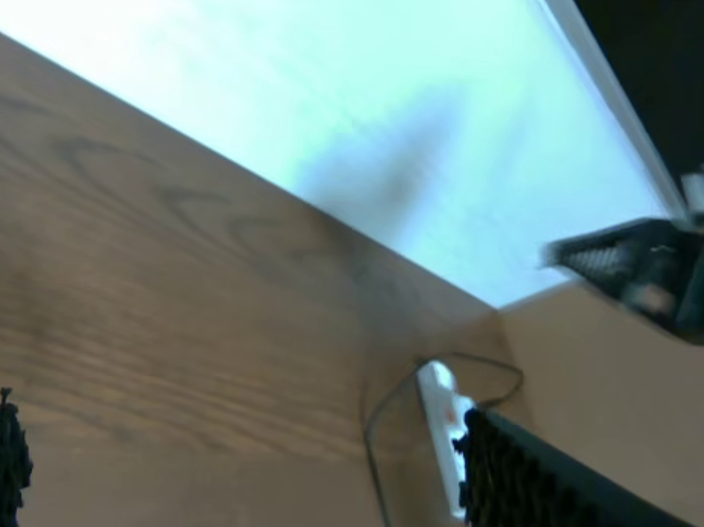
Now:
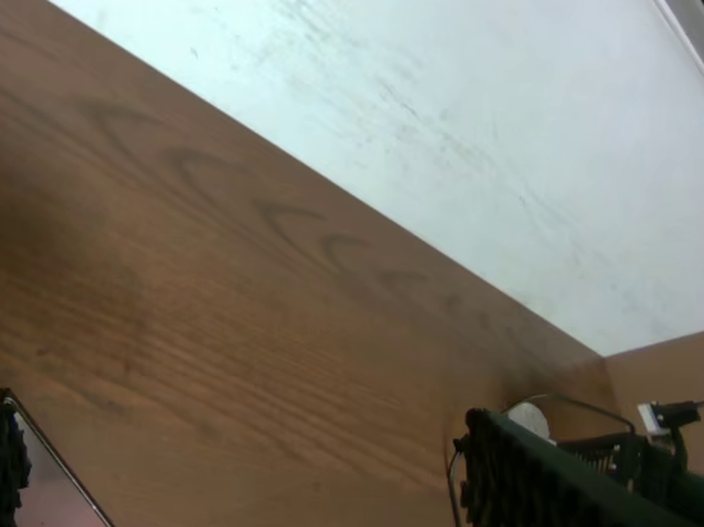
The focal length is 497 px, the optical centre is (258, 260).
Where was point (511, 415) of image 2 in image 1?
[420, 374]
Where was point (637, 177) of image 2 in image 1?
[516, 144]
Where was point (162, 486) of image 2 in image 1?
[78, 501]
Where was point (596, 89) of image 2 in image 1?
[476, 63]
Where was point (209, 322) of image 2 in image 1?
[116, 321]
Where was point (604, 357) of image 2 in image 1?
[497, 308]
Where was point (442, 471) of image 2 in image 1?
[360, 437]
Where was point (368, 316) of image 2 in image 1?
[280, 296]
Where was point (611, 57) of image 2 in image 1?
[488, 32]
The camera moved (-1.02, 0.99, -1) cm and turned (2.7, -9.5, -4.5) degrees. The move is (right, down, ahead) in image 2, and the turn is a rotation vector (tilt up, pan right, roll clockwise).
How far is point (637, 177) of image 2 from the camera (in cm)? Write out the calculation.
Same point in image 1: (516, 144)
Lens distortion: small
With the camera's turn undone = (516, 144) rotated by (-2.7, 9.5, 4.5) degrees = (637, 183)
Shift in y = 183 - 177 = 6 px, too small to triangulate
Depth ~ 60.9 cm
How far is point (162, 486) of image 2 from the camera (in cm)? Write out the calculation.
Same point in image 1: (78, 501)
Lens distortion: small
With the camera's turn undone = (78, 501) rotated by (-2.7, 9.5, 4.5) degrees = (145, 507)
Shift in y = 507 - 486 = 21 px
Pixels from centre = 507 - 260 = 247 px
Depth = (focal length * move down - pixels from centre * move ahead) / shift = (497 * 0.99 - 247 * (-1)) / 21 = (492.03 - (-247)) / 21 = 739.03 / 21 = 35.2 cm
